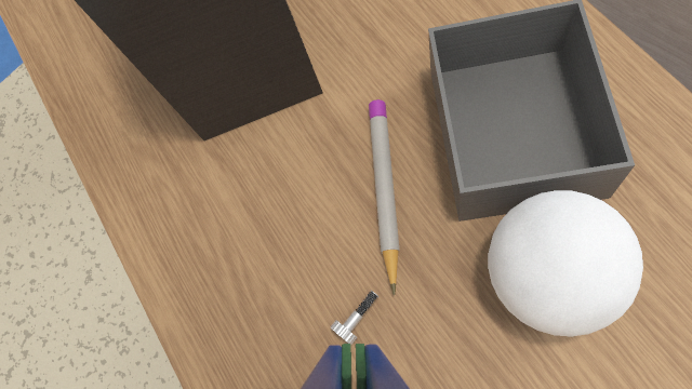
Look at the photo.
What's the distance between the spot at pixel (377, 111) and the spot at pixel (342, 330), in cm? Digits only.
12.8
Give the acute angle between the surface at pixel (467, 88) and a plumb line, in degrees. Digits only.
90
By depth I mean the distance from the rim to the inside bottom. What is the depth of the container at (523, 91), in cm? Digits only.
4.2
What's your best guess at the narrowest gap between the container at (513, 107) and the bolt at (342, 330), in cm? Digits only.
6.1
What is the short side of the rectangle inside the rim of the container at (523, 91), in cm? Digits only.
7.6
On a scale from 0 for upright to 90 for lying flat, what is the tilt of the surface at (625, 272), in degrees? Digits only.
47
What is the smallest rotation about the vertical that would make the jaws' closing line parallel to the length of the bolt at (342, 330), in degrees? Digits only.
49
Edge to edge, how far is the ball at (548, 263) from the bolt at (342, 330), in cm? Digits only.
6.0
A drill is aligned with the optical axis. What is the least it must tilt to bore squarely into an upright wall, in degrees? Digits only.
67
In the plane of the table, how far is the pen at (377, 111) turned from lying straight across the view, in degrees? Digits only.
87
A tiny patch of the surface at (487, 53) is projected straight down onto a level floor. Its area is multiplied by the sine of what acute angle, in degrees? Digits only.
0
